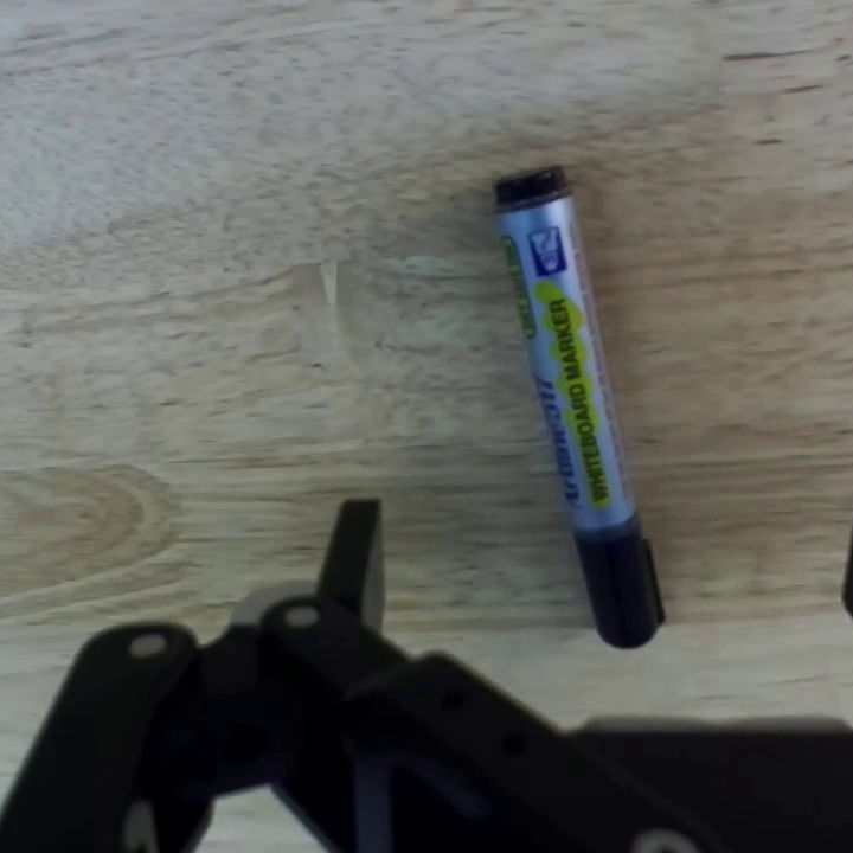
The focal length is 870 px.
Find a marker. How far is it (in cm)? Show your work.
Pixel: (534, 205)
Edge pixels: (545, 417), (611, 402)
Span in the image = √((611 − 545)² + (417 − 402)²) = 68 px
Physical span ≈ 1.6 cm
Depth = focal length × physical span / span in the image = 870 × 1.6 / 68 = 20.5 cm
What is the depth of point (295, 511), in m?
0.25
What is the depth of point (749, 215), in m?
0.21
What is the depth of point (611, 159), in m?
0.21
